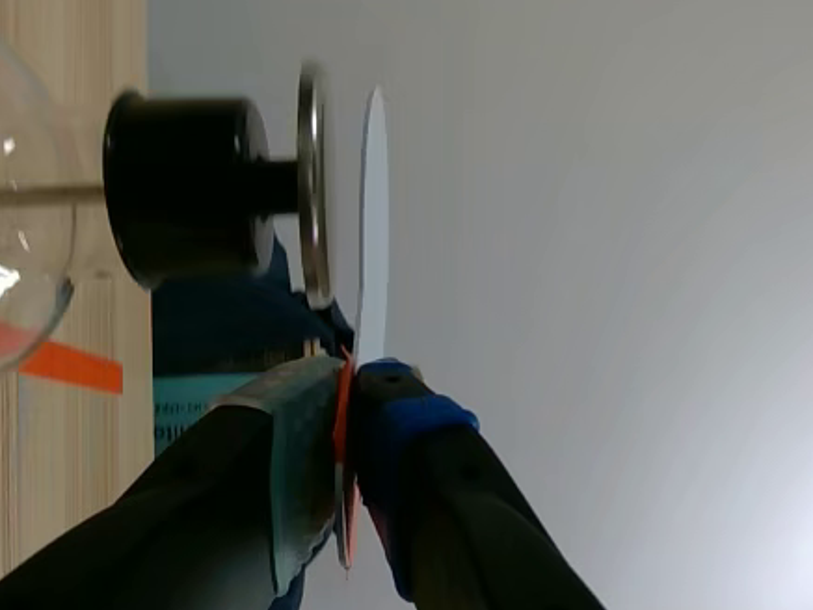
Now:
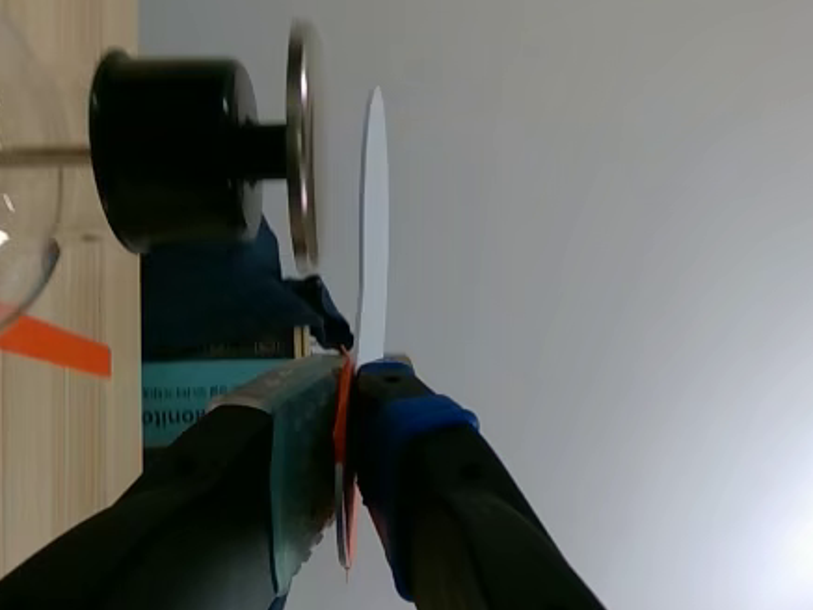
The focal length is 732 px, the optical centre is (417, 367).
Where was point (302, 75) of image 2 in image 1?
[313, 114]
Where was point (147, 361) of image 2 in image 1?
[159, 379]
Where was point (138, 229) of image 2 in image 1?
[150, 266]
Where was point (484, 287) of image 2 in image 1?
[493, 295]
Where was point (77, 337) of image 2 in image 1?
[89, 356]
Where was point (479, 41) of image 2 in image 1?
[485, 52]
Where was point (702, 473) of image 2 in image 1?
[714, 479]
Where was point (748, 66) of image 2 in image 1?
[755, 71]
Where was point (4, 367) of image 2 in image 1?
[18, 389]
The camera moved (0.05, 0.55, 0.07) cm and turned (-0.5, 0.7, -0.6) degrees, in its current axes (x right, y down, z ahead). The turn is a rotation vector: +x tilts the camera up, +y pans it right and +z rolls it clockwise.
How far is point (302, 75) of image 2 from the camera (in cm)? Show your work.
Match in image 1: (313, 114)
Lens distortion: small
With the camera's turn undone = (313, 114) rotated by (0.5, -0.7, 0.6) degrees = (306, 105)
Parallax in y = 105 - 75 = 30 px
Pixels from centre = 105 - 367 = -262 px
Depth = (focal length · move down - pixels from centre · move ahead) / parallax = (732 · 0.55 - (-262) · 0.07) / 30 = (402.6 - (-18.34)) / 30 = 420.94 / 30 = 14.0 cm
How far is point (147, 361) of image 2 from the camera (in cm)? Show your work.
Match in image 1: (159, 379)
Lens distortion: small
With the camera's turn undone = (159, 379) rotated by (0.5, -0.7, 0.6) degrees = (149, 370)
Parallax in y = 370 - 361 = 9 px, too small to triangulate
Estimated depth ≈ 57.8 cm
